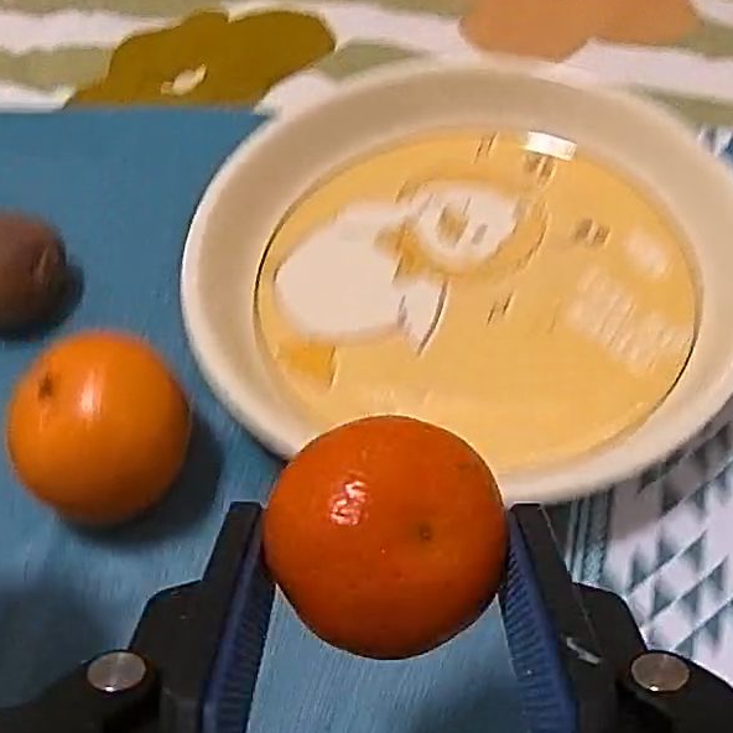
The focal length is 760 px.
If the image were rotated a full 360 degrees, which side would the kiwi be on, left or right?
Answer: left
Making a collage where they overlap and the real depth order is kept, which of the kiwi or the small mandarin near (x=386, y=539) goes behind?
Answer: the kiwi
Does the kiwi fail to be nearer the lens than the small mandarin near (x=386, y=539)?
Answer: yes
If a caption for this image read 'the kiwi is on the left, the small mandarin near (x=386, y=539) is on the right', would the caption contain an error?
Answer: no
